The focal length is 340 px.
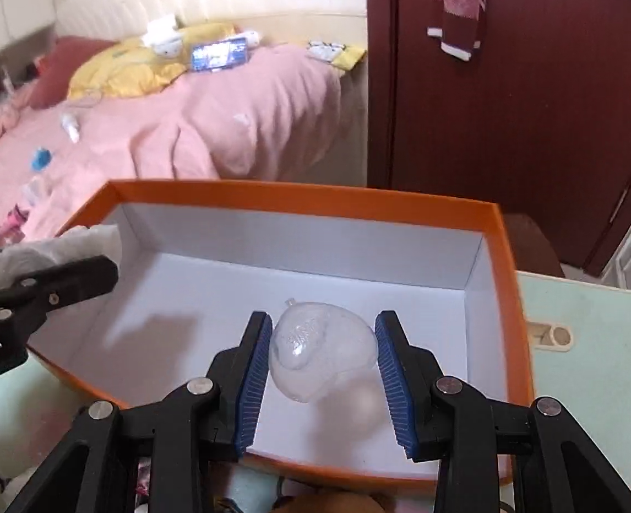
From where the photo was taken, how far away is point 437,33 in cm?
57.7

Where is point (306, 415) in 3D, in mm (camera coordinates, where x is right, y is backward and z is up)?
(-5, -152, -77)

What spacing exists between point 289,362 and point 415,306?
0.320 feet

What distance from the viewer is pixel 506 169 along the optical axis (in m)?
0.746

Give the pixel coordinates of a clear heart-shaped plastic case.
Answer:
(321, 350)

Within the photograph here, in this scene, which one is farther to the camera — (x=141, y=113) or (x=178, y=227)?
(x=141, y=113)

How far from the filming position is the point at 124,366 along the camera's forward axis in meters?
0.174

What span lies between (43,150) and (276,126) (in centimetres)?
51.2

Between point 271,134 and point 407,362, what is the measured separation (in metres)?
0.507

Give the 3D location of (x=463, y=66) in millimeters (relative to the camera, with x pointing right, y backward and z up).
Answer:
(337, -629, 425)

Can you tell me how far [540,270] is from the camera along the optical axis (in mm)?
548

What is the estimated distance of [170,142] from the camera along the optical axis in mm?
459

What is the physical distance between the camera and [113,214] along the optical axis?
0.203 m

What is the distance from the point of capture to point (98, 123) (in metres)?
0.626

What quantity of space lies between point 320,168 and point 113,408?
0.777 metres

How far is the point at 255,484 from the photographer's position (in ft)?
0.418

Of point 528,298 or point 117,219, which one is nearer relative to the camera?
point 528,298

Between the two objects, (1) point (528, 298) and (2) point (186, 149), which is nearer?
(1) point (528, 298)
